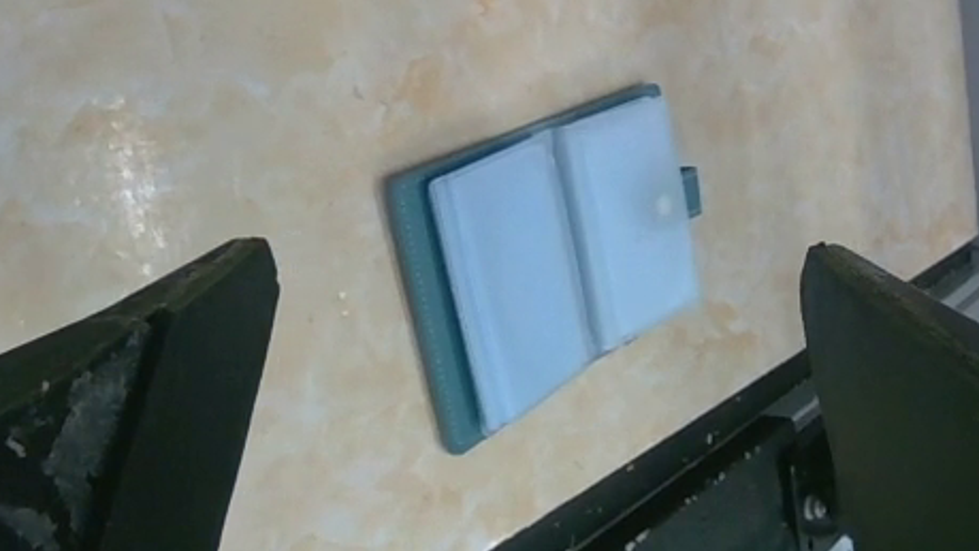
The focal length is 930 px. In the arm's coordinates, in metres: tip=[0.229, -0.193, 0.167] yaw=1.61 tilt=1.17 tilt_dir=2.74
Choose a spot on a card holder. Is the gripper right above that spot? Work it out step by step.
Card holder: pixel (553, 261)
Where the gripper would land: (134, 260)
Offset right in the picture ~ 0.158 m
Offset up in the picture ~ 0.000 m
Picture right, in the arm's axes = (cos(yaw), sin(yaw)) = (cos(1.61), sin(1.61)) = (-0.039, 0.999)
Picture up, in the arm's axes = (-sin(yaw), cos(yaw)) = (-0.999, -0.039)
Move = offset right * picture right + offset up * picture up = 0.158 * (-0.039, 0.999) + 0.000 * (-0.999, -0.039) = (-0.006, 0.158) m
Goal = tip + move = (0.229, -0.193) + (-0.006, 0.158) = (0.223, -0.035) m
Distance to move = sqrt((-0.006)**2 + 0.158**2) = 0.158 m
Lined up (within 0.02 m)? 0.158 >= 0.02, so no
